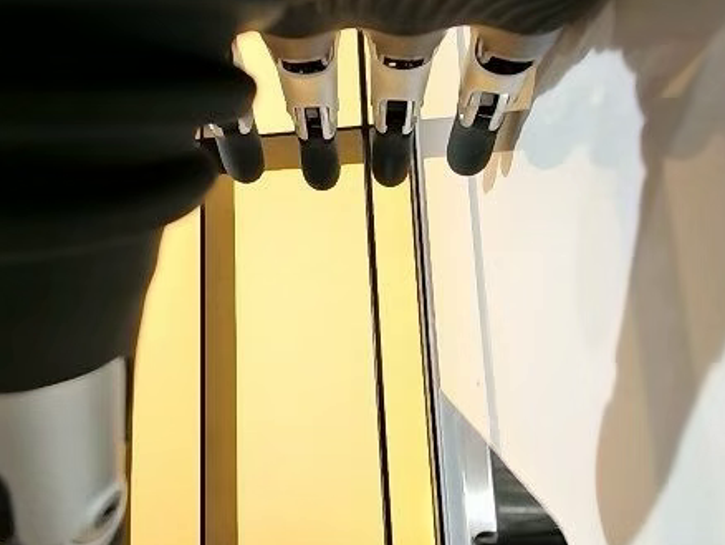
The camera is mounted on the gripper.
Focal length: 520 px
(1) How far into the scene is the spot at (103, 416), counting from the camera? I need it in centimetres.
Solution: approximately 6.2 centimetres
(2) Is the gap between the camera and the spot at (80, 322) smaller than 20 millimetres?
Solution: no
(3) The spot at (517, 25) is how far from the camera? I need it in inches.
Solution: approximately 3.8 inches
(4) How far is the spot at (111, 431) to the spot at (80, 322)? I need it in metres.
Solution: approximately 0.018 metres
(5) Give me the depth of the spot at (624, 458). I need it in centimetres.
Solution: approximately 9.6 centimetres
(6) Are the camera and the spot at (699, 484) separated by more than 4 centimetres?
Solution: yes
